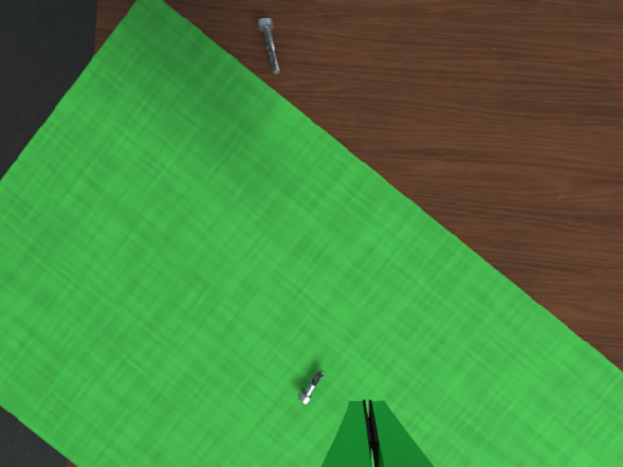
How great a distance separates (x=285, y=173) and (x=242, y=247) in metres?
0.058

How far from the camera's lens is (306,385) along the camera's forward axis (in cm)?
25.8

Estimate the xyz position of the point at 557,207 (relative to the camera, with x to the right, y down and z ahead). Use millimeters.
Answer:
(165, -17, 242)

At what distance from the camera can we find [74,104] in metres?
0.262

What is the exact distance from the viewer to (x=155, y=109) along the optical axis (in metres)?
0.259

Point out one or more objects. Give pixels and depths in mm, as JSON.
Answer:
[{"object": "bolt", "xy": [307, 392], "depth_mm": 251}]

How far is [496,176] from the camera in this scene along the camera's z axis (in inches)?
9.62

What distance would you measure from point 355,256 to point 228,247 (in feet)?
0.286

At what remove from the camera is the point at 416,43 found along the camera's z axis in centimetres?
24.5

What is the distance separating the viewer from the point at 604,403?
0.244 m

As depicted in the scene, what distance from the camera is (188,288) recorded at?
0.261 m

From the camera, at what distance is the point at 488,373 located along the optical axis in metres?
0.249

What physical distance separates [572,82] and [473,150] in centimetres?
7.8

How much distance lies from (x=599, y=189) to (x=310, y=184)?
0.193 metres

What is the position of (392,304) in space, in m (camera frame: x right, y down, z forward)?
(0.056, 0.048, 0.252)
